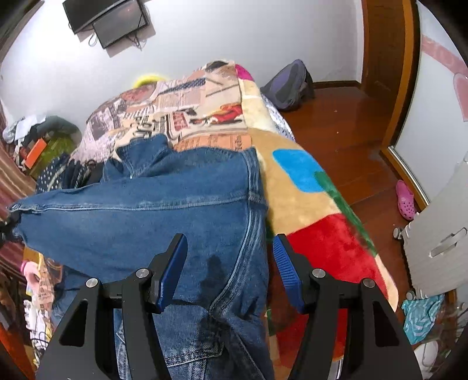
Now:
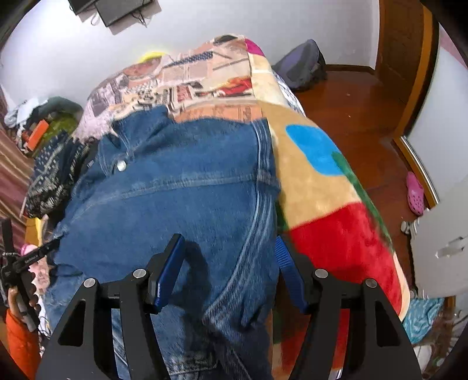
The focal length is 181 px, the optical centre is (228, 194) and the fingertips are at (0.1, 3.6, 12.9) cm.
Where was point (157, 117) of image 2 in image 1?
[159, 146]
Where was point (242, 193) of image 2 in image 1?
[237, 210]
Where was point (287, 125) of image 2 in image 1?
[274, 150]
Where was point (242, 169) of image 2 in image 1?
[236, 192]
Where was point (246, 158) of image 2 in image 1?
[239, 183]
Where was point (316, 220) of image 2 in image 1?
[299, 231]
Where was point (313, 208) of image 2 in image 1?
[296, 221]
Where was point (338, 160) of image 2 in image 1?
[320, 179]
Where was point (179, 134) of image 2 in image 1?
[179, 161]
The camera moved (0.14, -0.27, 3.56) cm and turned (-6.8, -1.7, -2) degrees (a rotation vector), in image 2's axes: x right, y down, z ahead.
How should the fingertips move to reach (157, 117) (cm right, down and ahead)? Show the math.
Match in image 1: (159, 146)
Lens distortion: too large to triangulate
Depth by eye ≈ 25.2 cm
Right of the camera ≈ -11.3 cm
Down from the camera ≈ -12.2 cm
From the fingertips = (right, down, depth) - fingertips = (-11.3, -12.2, 25.2) - (0.1, 3.6, 12.9) = (-11.4, -15.8, 12.3) cm
Between the fingers? no
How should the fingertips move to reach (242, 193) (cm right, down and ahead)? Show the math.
Match in image 1: (237, 210)
Lens distortion: small
Corrected for the turn = (237, 210) rotated by (6.8, 1.7, 2) degrees = (242, 189)
Shift in y = 189 - 193 = -4 px, too small to triangulate
Depth by eye ≈ 14.5 cm
Right of the camera = (x - centre x) * depth / focal length = (242 - 228) * 14.5 / 181 = 1.1 cm
Down from the camera = (y - centre y) * depth / focal length = (193 - 194) * 14.5 / 181 = -0.1 cm
From the fingertips = (right, down, depth) - fingertips = (1.1, -0.1, 14.5) - (0.1, 3.6, 12.9) = (1.0, -3.7, 1.6) cm
Between the fingers? no
